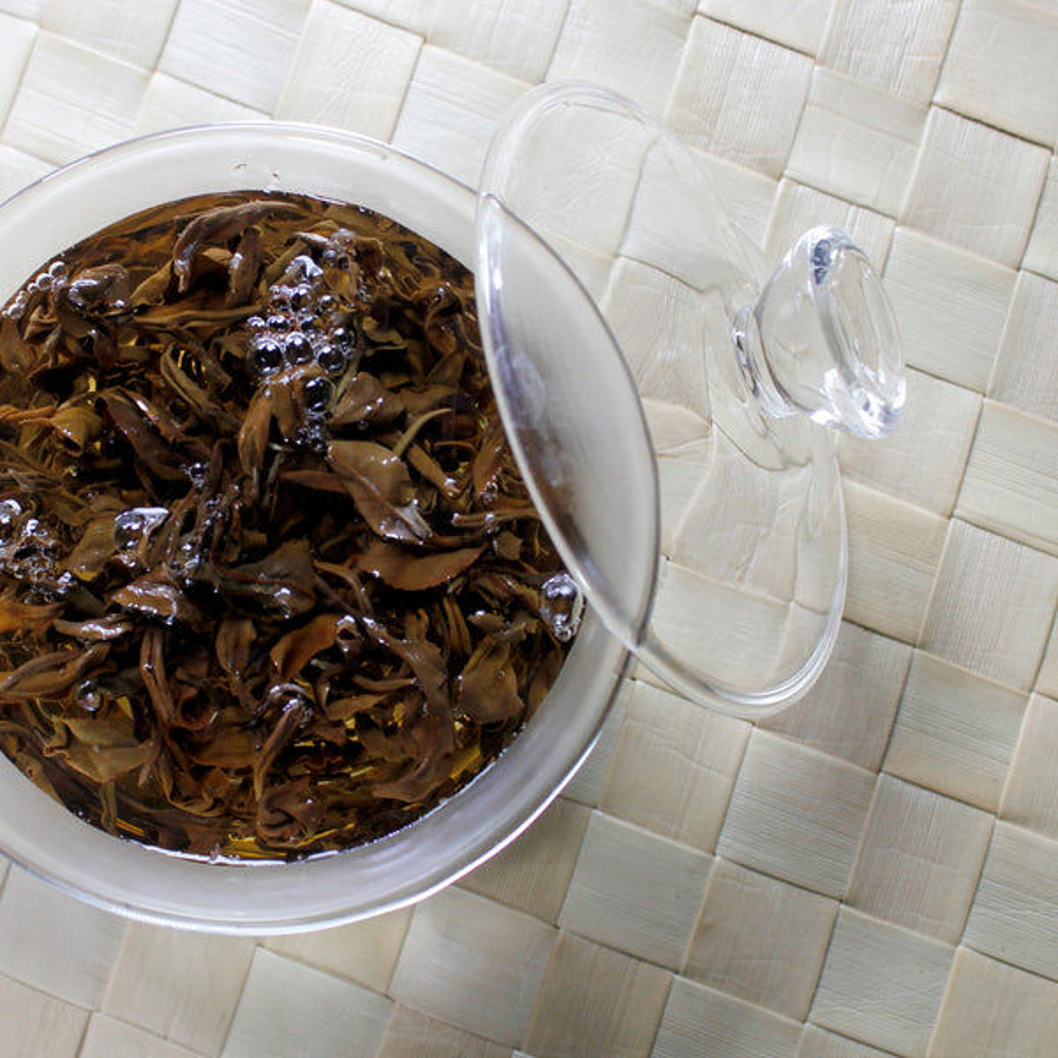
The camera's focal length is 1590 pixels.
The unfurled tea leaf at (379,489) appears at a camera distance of nineteen centimetres.
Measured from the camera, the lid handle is nineteen centimetres away.
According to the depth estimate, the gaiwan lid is twenty centimetres from the camera.
